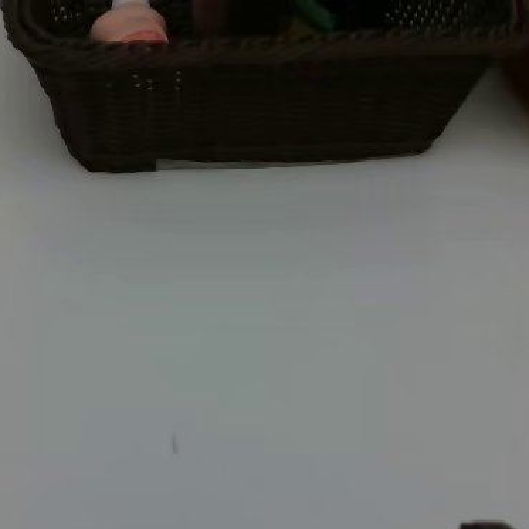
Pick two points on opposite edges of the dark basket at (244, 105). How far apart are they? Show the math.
True size ≈ 25.5 cm
Edges: (41, 86), (474, 86)
Size in the image = 474 − 41 = 433 px
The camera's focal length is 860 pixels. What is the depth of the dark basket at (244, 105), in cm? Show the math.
Distance from the camera = focal length × true size / size in the image = 860 × 25.5 / 433 = 50.6 cm
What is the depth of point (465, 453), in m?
0.452
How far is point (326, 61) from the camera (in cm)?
48.0
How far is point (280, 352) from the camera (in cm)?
48.4
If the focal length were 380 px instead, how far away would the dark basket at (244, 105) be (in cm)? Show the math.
Distance from the camera = focal length × true size / size in the image = 380 × 25.5 / 433 = 22.4 cm
